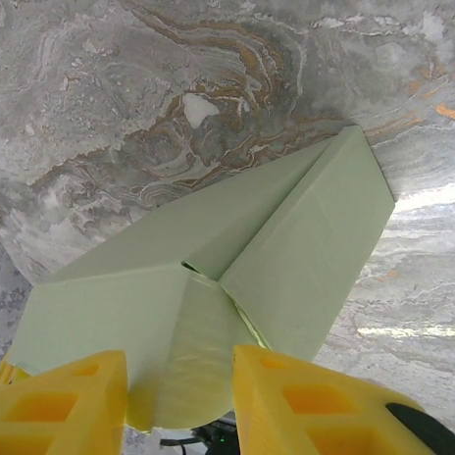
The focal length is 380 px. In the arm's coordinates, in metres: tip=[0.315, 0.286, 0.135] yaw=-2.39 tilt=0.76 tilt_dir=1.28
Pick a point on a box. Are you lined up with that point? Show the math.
Box: pixel (144, 269)
Spot straight below the gripper: (179, 365)
Gap right in the picture: about -0.026 m
Gap up in the picture: about 0.001 m
Picture right, in the arm's axes = (cos(yaw), sin(yaw)) = (cos(-2.39), sin(-2.39)) = (-0.731, -0.683)
Picture up, in the arm's axes = (-sin(yaw), cos(yaw)) = (0.683, -0.731)
Move = gap right * picture right + gap up * picture up = -0.026 * (-0.731, -0.683) + 0.001 * (0.683, -0.731) = (0.020, 0.017) m
New position = tip + move = (0.315, 0.286) + (0.020, 0.017) = (0.335, 0.303) m
Length of the move = sqrt(0.020^2 + 0.017^2) = 0.026 m
Lined up (within 0.02 m)? 0.026 >= 0.02, so no
